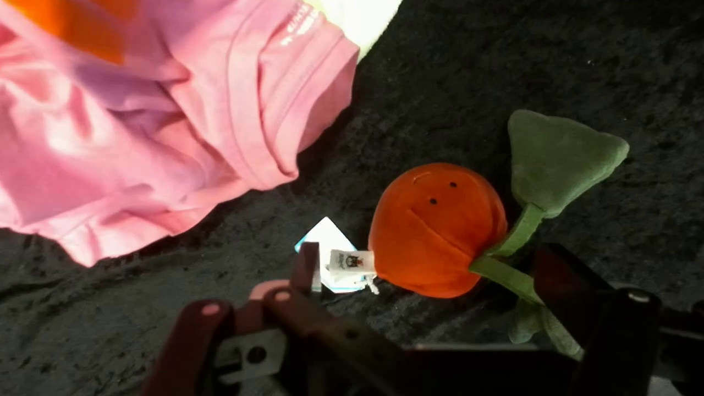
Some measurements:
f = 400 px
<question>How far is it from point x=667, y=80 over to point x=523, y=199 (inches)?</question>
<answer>5.4 inches</answer>
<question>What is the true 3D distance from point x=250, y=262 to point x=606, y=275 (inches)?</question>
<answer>9.7 inches</answer>
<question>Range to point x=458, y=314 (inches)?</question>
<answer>11.3 inches</answer>
